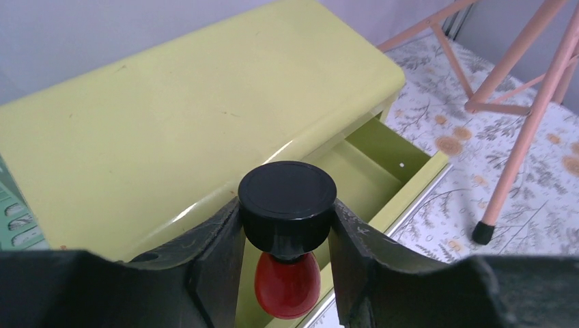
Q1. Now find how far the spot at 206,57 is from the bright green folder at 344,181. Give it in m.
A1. can't see any bright green folder

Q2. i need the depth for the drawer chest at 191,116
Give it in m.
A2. approximately 0.201 m

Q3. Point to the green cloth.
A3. not visible

